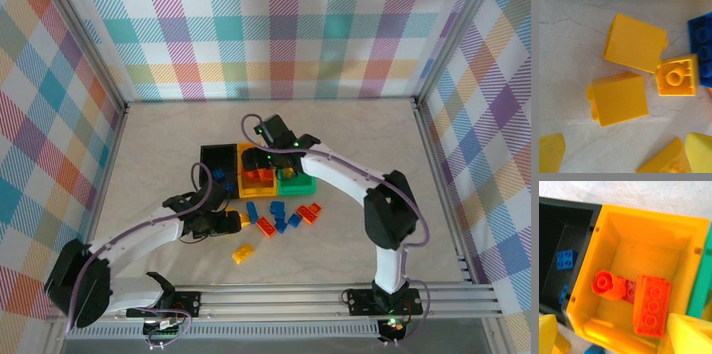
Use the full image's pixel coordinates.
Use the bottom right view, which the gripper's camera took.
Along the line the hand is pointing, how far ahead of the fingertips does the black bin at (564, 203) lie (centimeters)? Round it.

15 cm

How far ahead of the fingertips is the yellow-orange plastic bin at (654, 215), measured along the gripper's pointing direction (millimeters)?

99 mm

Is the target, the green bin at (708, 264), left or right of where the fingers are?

Right

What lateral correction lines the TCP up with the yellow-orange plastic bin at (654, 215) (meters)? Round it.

Right: 0.05 m

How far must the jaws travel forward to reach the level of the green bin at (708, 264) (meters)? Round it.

0.05 m

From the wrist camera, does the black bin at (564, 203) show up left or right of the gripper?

Left

